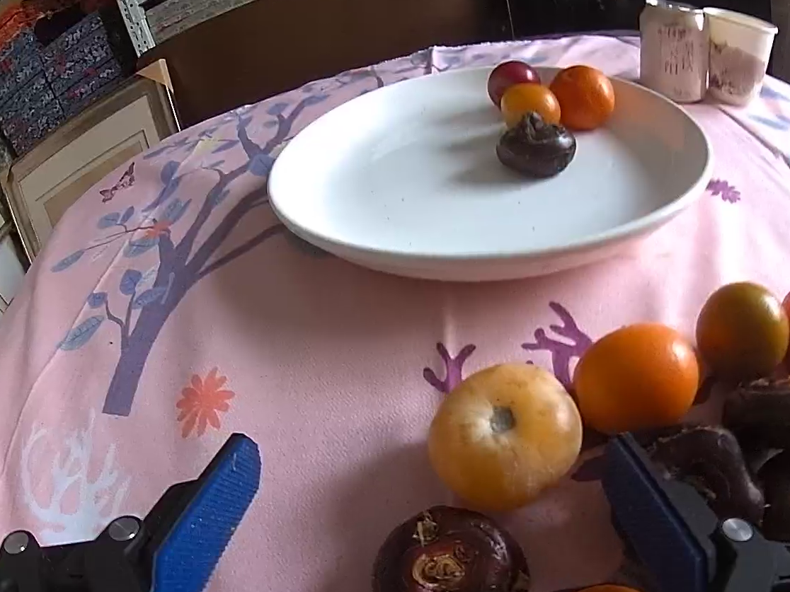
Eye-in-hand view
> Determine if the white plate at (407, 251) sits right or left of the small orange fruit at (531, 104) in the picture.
left
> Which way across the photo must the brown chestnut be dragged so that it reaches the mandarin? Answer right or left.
right
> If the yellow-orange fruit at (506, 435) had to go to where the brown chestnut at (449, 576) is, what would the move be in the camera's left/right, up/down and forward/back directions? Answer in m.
left: 0.014 / down: 0.035 / back: 0.012
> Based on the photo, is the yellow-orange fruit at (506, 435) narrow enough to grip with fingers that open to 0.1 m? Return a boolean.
True
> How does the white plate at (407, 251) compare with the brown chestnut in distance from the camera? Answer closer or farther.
farther
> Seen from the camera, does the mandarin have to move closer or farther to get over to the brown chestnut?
closer
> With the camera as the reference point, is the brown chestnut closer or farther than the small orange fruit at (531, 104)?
closer
